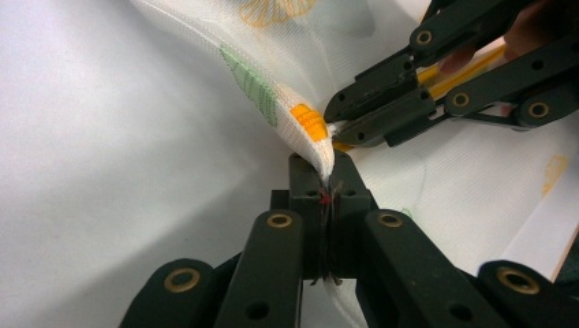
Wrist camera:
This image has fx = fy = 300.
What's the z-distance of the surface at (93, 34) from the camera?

about 0.131m

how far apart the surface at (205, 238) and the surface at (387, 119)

about 0.099m

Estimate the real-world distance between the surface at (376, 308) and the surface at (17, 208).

about 0.126m

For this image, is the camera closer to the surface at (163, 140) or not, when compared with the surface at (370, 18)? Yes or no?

yes

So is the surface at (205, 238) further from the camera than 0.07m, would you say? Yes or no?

yes

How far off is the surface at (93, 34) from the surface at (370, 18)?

about 0.157m

